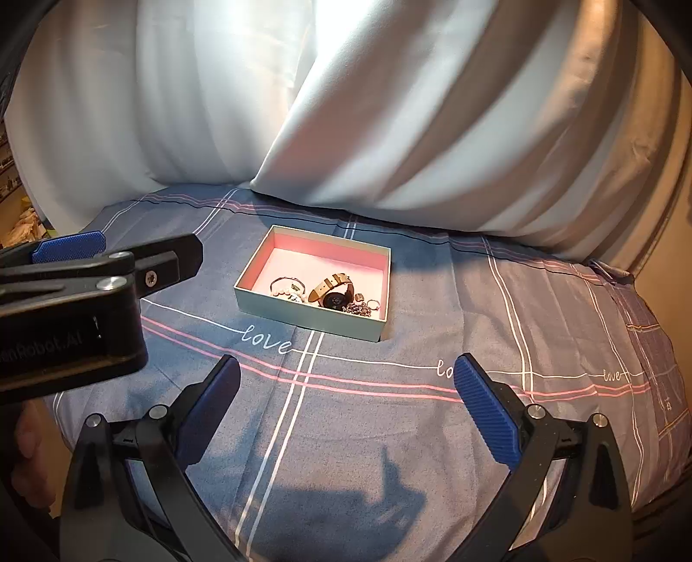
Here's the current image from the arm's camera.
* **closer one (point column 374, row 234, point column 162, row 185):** point column 374, row 234
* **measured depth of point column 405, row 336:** 35.0 cm
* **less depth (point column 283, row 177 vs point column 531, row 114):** point column 531, row 114
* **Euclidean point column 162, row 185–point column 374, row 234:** 63.6 cm
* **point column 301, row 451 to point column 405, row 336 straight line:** 20.2 cm
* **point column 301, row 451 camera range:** 22.2 cm
